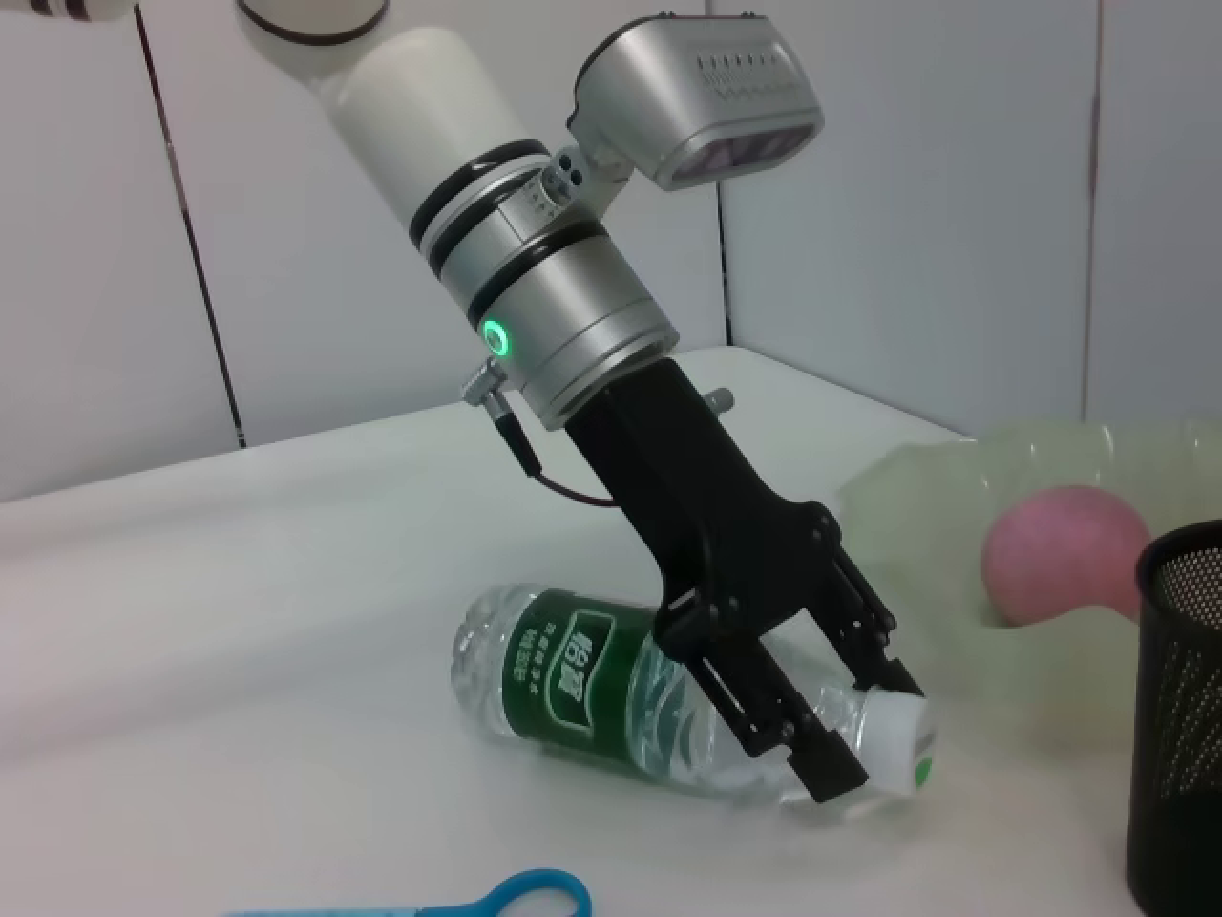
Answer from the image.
To grasp the white cap seen at (x=898, y=721), what opening width is needed?
About 25mm across.
Taking depth into account, what's the distance between the bottle seen at (x=554, y=667) and the pen holder seen at (x=1177, y=755)?
Estimated: 203mm.
Estimate how far from the lens the pen holder is.
Maybe 317mm.
